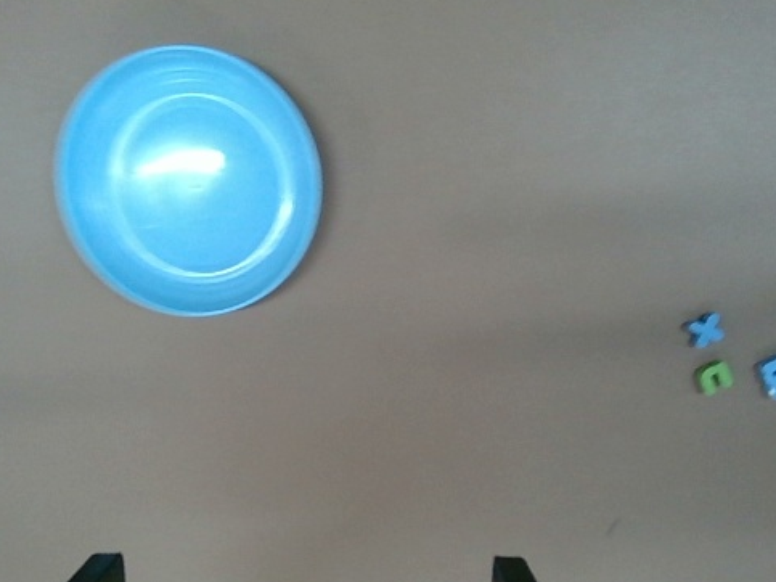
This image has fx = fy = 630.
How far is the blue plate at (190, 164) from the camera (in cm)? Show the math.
Physical span ≈ 19.8 cm
Edge pixels: (187, 47), (187, 314)
Apparent span = 314 - 47 = 267 px
Distance from the camera = focal length · physical span / apparent span = 630 · 19.8 / 267 = 46.7 cm
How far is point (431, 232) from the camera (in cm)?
50.2
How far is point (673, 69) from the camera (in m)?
0.466
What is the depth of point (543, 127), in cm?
47.9
